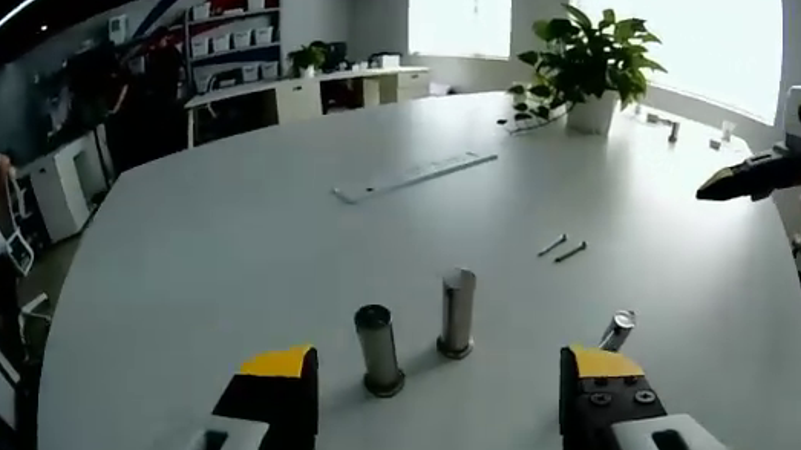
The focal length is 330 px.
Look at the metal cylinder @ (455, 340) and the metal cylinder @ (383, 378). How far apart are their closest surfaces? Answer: 3.3 centimetres
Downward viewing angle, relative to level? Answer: 31°
